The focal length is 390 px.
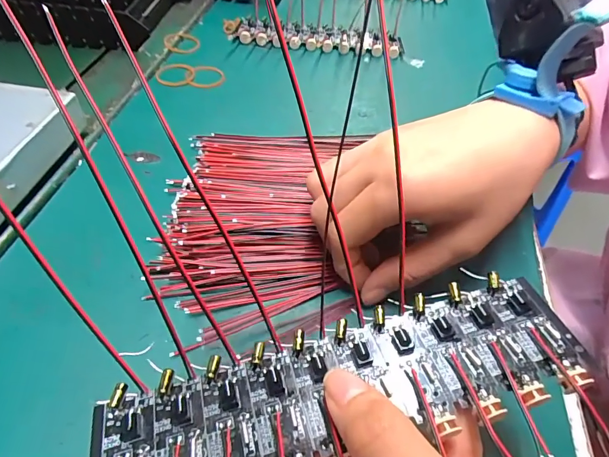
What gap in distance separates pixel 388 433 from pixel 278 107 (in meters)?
0.26

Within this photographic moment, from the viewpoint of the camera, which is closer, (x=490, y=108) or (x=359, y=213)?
(x=359, y=213)

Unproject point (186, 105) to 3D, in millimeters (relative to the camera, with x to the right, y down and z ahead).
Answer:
(-94, -99, 309)

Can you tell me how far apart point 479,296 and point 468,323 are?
0.01 meters

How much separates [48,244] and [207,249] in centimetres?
10.3

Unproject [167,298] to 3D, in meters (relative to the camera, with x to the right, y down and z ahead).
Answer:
(-0.070, 0.036, 0.198)

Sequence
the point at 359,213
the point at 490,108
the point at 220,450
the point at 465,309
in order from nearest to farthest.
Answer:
the point at 220,450
the point at 465,309
the point at 359,213
the point at 490,108

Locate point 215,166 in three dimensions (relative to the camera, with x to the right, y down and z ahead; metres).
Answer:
(-0.057, -0.040, 0.247)

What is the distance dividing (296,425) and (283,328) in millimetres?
73

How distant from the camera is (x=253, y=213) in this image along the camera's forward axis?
222 millimetres

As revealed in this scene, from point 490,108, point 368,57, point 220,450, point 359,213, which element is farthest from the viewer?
point 368,57

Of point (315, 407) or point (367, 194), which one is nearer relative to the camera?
point (315, 407)

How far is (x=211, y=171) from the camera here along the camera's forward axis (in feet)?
0.79

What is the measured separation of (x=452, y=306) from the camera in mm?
148

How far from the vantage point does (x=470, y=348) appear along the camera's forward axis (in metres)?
0.14

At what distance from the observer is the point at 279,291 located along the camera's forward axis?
204mm

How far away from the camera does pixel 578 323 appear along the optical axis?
31.2 cm

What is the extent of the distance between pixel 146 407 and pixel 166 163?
0.17 meters

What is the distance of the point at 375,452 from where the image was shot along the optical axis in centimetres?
9.6

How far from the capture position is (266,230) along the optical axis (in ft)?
0.71

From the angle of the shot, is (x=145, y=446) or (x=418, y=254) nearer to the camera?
(x=145, y=446)

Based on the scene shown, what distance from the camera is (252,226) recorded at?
0.22 m

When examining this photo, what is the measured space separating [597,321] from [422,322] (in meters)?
0.24
